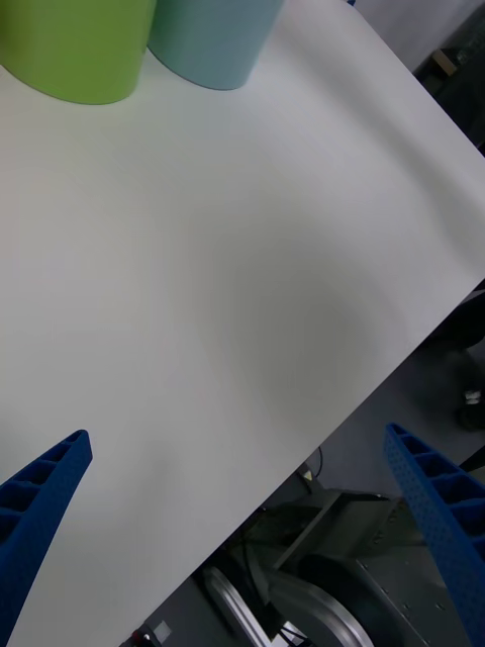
how far away is the point at (x=440, y=311) from the camera in this shot
Answer in inches. Number only. 19.8
Figure out whether the point at (x=286, y=222) or the point at (x=140, y=5) is nearer the camera. point at (x=140, y=5)
Straight-line distance, the point at (x=364, y=63) to the point at (x=286, y=222) (inches)? Number only. 20.5
